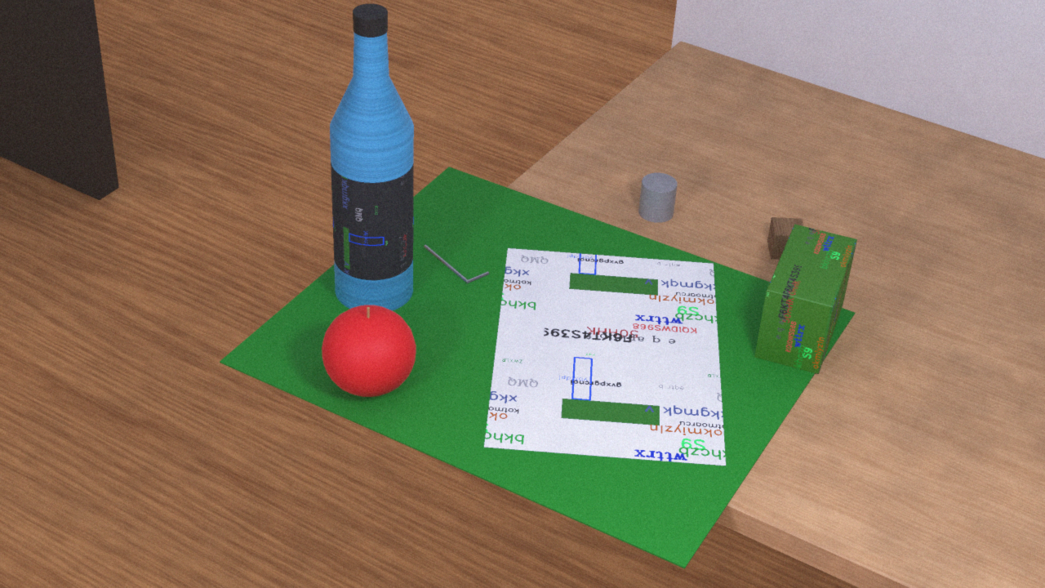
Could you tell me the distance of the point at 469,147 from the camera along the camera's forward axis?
2947 millimetres

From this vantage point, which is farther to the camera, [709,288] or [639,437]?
[709,288]

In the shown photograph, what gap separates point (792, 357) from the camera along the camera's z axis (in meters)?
1.437

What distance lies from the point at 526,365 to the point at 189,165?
1.583m

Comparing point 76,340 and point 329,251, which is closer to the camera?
point 76,340

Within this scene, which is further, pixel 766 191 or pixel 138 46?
pixel 138 46

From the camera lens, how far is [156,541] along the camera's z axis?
83.03 inches

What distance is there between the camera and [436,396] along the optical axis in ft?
4.553

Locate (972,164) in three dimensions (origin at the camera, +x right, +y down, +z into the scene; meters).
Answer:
(0.511, -0.147, 1.748)

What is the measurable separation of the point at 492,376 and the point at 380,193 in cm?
19.6

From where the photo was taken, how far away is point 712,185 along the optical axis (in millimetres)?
1688

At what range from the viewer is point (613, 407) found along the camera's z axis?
1387mm

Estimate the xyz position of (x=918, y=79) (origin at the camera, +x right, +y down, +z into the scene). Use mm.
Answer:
(463, -251, 1801)

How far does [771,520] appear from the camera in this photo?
1.286 metres

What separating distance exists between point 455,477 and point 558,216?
0.716m

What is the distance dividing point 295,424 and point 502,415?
3.263 ft

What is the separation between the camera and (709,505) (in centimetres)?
129.5
